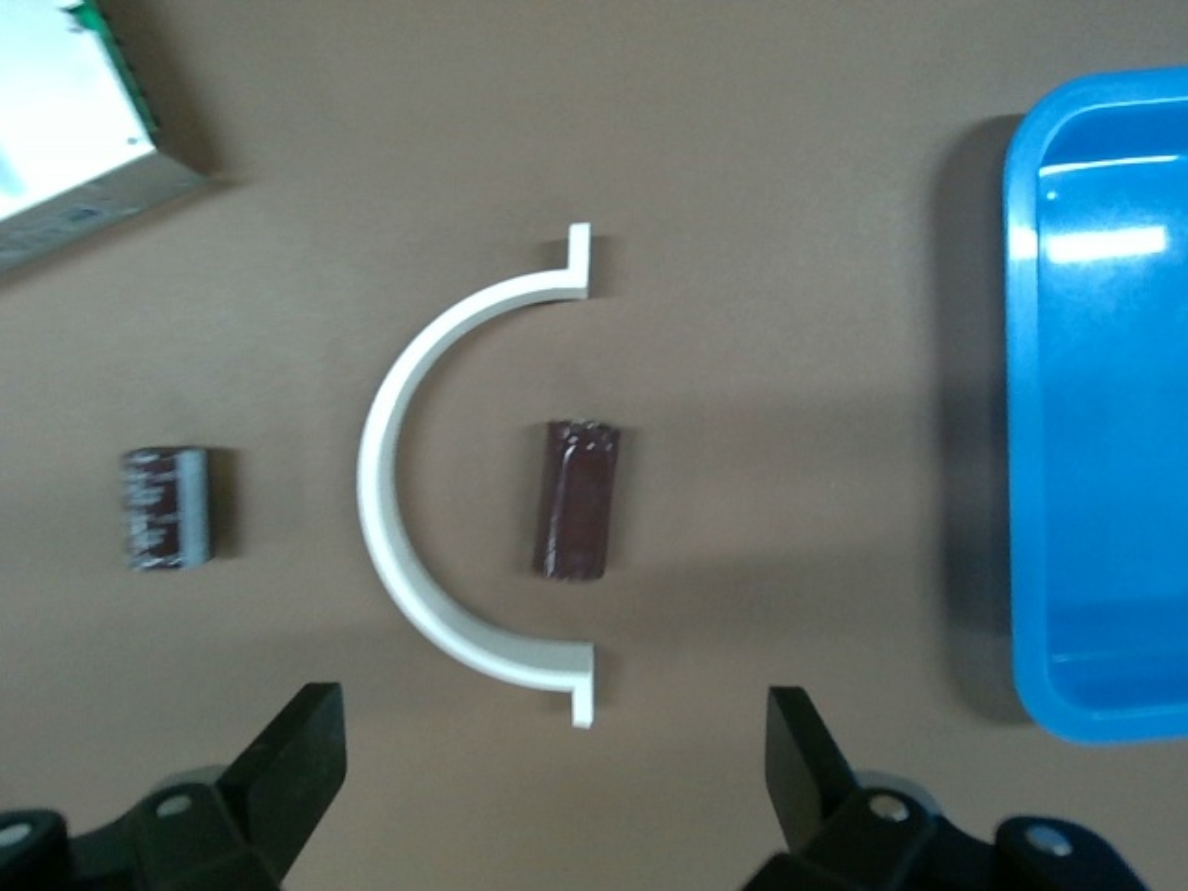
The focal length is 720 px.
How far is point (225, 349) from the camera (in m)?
0.295
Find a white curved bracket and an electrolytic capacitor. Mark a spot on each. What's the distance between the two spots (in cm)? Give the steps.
White curved bracket: at (522, 659), depth ≈ 29.5 cm
Electrolytic capacitor: at (167, 500), depth ≈ 27.5 cm
Offset across the image ≈ 15.0 cm
Depth offset = 29.5 - 27.5 = 2.0 cm
Straight-line distance = √(offset across the image² + depth offset²) = √(15.0² + 2.0²) = 15.1 cm
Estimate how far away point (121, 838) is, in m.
0.101
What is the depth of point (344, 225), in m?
0.291
